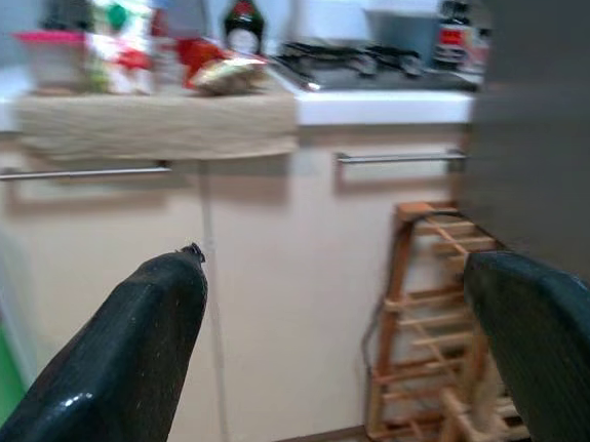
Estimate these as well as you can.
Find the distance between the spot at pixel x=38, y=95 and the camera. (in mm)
496
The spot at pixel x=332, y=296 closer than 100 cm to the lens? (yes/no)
Yes
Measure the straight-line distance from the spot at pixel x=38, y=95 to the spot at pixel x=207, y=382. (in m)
0.534
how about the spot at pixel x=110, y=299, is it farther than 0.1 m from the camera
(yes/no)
No
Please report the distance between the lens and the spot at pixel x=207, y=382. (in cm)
76.3
